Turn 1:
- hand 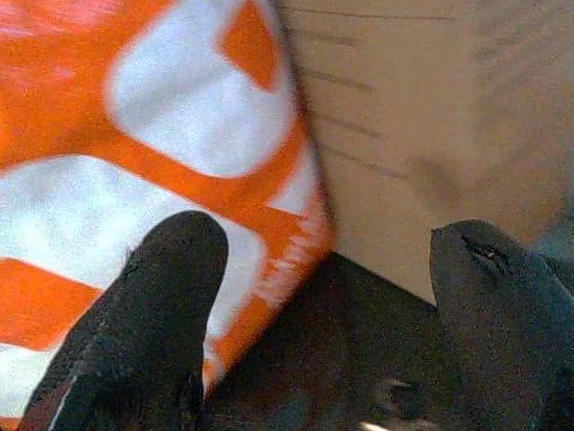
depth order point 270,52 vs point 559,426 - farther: point 270,52
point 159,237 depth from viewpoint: 0.087 m
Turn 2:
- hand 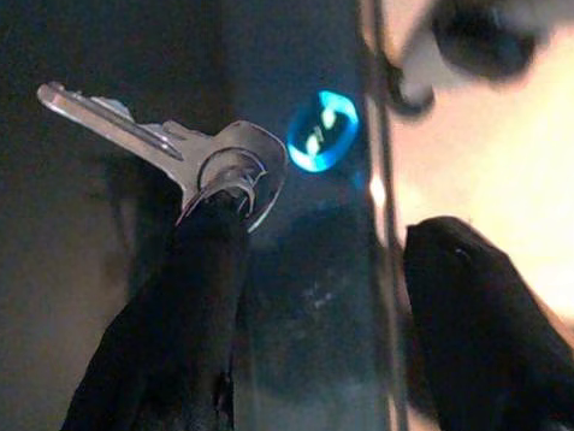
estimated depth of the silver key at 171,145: 0.136 m
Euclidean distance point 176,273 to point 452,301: 0.043 m
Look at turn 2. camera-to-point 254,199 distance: 0.116 m
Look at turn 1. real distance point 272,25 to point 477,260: 0.290 m
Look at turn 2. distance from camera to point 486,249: 0.086 m
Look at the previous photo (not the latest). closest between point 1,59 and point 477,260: point 477,260
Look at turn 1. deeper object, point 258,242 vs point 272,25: point 258,242
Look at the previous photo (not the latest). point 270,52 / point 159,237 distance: 0.274 m
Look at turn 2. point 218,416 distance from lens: 0.069 m
